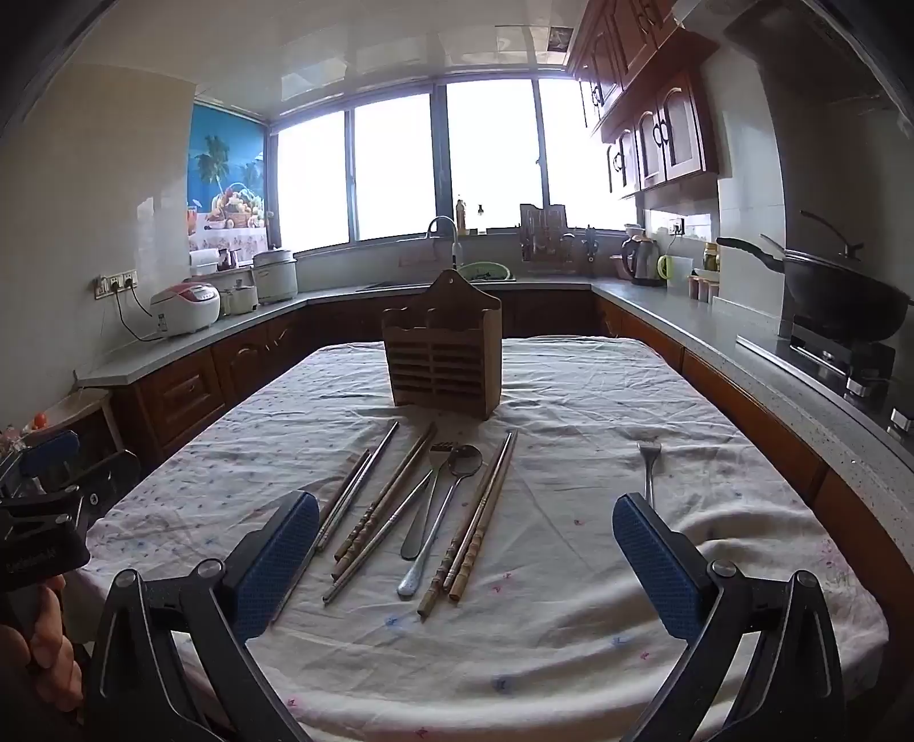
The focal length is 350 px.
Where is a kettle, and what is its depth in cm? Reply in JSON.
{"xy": [639, 251], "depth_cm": 143.6}
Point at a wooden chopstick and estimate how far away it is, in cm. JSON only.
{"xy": [500, 475], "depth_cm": 33.7}
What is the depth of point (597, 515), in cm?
27.0
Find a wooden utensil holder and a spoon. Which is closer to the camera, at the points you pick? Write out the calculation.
Wooden utensil holder: pixel (443, 343), depth ≈ 43.4 cm
Spoon: pixel (464, 459), depth ≈ 35.1 cm
Compare the depths: 35.1 < 43.4
Answer: spoon
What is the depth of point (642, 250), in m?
1.43
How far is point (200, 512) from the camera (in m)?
0.27
